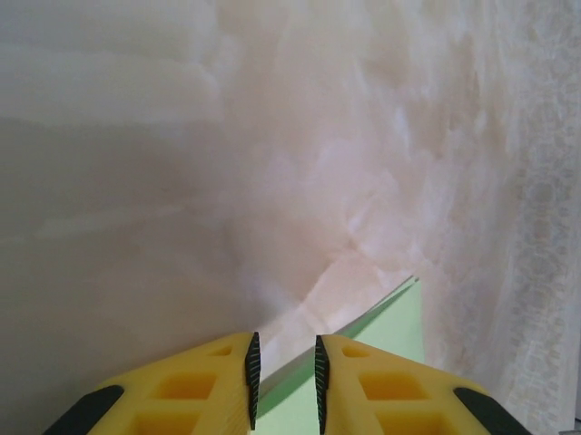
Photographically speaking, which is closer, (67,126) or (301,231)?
(67,126)

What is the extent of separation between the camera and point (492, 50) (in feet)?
0.621

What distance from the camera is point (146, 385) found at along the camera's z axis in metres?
0.065

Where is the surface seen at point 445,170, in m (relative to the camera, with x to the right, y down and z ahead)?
(0.074, -0.023, 0.165)

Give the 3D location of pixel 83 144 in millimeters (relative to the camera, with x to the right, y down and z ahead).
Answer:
(-37, -14, 66)

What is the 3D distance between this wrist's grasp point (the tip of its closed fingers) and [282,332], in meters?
0.011

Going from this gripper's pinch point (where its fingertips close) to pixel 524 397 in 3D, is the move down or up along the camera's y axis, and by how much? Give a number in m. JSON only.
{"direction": "down", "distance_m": 0.118}

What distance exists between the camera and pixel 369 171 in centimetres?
12.5

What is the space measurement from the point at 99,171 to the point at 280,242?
50mm

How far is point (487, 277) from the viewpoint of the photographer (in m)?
0.216

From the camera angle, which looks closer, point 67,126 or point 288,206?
point 67,126

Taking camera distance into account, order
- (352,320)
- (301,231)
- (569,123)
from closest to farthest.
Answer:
(301,231) < (352,320) < (569,123)

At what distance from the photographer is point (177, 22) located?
0.076 meters

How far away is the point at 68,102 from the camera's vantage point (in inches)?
2.51

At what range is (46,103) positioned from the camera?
0.202 ft

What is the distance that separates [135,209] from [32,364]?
0.033 meters

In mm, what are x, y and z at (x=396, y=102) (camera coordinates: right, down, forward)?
(42, -44, 133)

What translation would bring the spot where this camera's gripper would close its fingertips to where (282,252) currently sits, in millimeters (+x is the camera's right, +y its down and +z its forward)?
(-1, -25, 8)

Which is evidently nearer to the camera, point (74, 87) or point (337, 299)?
point (74, 87)

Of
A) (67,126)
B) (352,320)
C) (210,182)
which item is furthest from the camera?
(352,320)

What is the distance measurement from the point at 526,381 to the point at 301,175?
0.322 meters

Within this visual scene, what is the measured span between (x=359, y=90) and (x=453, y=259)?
0.107 meters

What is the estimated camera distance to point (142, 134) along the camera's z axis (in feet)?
0.239

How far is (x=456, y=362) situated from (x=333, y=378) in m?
0.160

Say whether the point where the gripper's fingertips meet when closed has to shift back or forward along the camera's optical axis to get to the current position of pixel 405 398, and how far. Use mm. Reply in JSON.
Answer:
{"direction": "back", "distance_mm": 23}

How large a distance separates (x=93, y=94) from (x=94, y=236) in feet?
0.088

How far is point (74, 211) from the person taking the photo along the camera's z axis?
6.6cm
